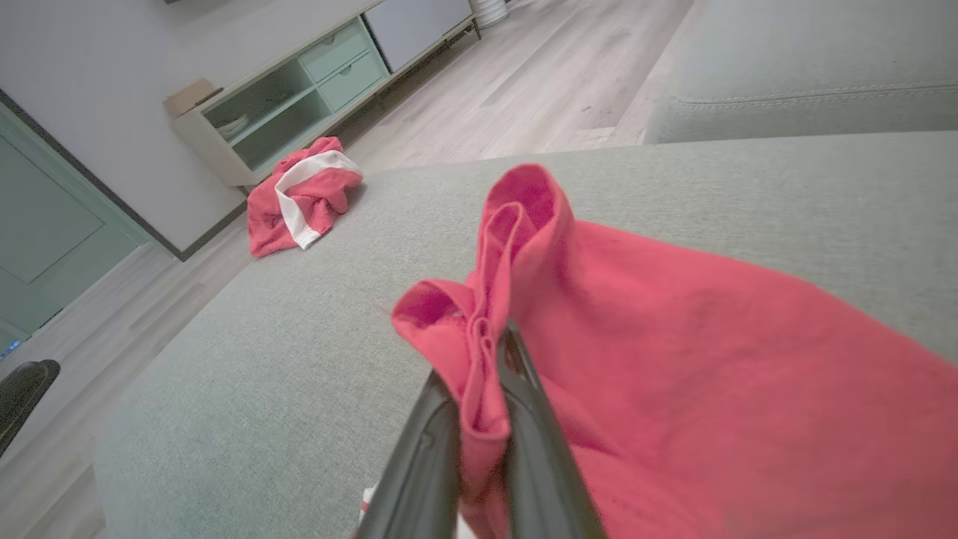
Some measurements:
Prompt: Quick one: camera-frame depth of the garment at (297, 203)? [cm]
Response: 41.7 cm

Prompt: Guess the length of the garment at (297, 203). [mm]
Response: 166 mm

